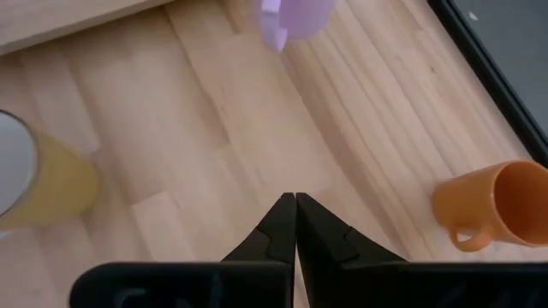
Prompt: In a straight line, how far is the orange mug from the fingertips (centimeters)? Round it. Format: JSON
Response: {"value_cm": 27}

